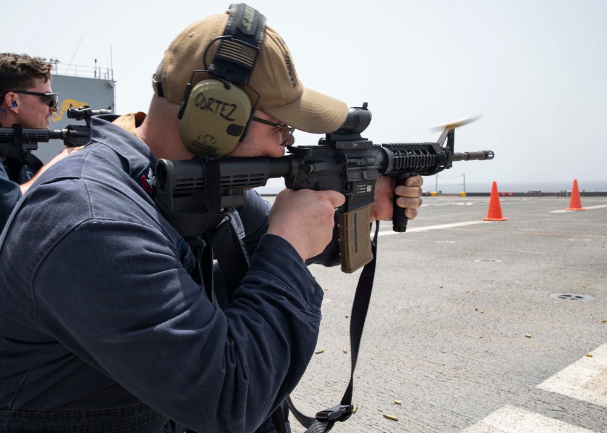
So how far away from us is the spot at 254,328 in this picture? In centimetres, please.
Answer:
114.8 cm
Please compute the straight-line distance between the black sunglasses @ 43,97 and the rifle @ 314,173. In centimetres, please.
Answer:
101.6 cm
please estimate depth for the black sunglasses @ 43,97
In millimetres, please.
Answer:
2085 mm
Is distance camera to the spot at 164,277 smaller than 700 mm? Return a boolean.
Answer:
false
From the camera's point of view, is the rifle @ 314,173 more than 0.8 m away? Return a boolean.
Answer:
true
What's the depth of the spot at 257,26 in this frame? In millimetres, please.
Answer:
1222 mm
